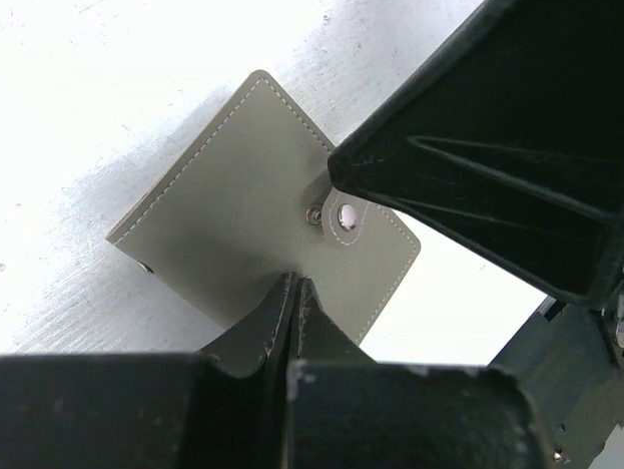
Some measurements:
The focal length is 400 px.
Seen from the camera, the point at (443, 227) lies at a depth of 10.5 cm.
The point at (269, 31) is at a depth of 15.0 cm.
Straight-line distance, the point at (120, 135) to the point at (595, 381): 34.6 cm.
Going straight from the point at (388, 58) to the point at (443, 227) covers 10.4 cm.
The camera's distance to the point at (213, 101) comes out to 14.4 cm.
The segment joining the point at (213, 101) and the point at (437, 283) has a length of 14.0 cm.
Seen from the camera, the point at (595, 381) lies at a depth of 28.8 cm.
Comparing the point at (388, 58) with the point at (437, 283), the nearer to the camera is the point at (388, 58).
